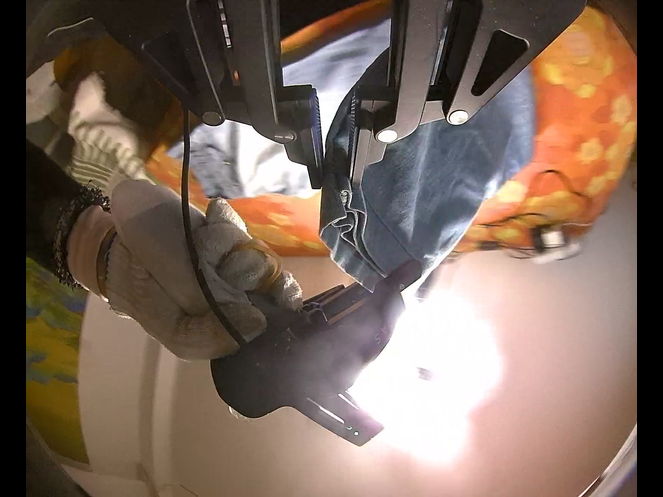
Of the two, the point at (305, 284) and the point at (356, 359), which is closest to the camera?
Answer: The point at (356, 359) is closest.
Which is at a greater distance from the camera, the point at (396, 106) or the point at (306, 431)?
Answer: The point at (306, 431) is the more distant one.
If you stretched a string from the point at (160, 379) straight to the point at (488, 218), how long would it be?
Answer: About 1656 mm.
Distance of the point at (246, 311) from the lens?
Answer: Close to 78 mm.
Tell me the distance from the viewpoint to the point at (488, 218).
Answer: Maybe 447 mm.
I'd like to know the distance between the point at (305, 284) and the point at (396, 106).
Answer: Just about 806 mm.
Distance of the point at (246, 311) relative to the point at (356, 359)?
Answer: Approximately 52 mm.
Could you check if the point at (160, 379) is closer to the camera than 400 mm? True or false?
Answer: False.
